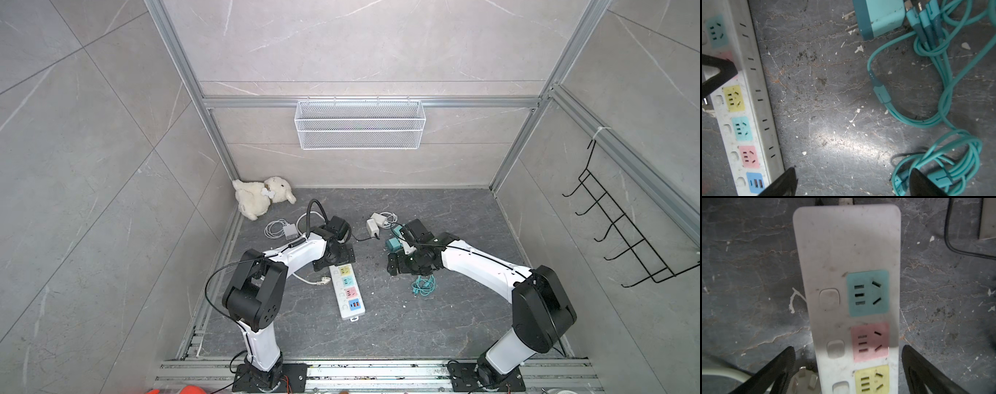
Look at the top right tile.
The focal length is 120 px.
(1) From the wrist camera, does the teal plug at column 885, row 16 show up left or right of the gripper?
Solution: right
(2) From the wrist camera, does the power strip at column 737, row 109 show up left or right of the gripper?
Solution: left
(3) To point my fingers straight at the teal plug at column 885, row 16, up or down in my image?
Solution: up
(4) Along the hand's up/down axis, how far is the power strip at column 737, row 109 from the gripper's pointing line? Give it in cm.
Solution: up 0.4 centimeters
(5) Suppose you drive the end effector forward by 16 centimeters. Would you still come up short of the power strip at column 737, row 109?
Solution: no
